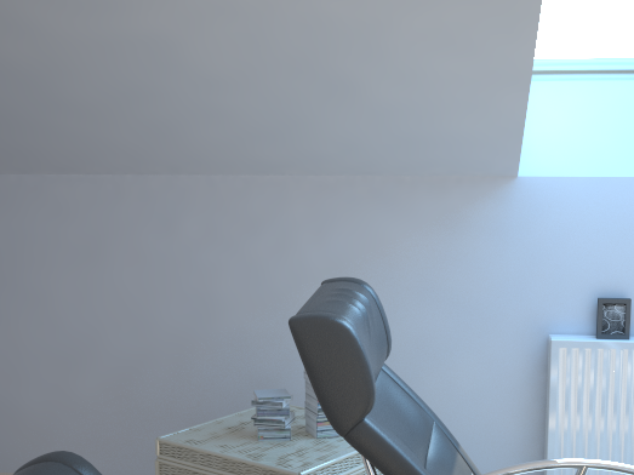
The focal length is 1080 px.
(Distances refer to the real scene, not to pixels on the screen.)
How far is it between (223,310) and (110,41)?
60.1 inches

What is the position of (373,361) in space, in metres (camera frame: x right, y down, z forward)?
(0.16, 0.36, 3.09)

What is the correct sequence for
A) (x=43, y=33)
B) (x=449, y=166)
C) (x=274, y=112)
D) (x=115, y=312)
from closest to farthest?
(x=43, y=33) < (x=274, y=112) < (x=449, y=166) < (x=115, y=312)

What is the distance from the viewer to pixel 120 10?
3744mm

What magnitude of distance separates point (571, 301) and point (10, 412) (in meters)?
2.72

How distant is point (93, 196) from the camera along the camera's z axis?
16.5ft

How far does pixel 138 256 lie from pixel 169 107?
0.93 m

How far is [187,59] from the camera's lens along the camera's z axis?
4021mm

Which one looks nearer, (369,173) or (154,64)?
(154,64)

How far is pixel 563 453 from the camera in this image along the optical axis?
15.5 feet

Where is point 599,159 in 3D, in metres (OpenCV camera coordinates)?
(1.24, -0.34, 4.76)

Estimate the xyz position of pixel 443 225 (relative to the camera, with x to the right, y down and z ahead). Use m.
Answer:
(0.56, -0.05, 4.83)

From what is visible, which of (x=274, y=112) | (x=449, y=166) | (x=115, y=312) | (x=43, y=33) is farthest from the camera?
(x=115, y=312)

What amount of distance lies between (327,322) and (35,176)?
2.75 meters

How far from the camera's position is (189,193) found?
4966mm

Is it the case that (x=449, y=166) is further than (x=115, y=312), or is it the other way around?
(x=115, y=312)

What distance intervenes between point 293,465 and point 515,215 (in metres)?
1.62

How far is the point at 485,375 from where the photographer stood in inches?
192

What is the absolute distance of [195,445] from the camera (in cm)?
412

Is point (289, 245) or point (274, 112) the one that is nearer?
point (274, 112)

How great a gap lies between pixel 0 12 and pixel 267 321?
188cm

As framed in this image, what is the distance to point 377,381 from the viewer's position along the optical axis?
3245 mm

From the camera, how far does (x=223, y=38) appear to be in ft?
12.7
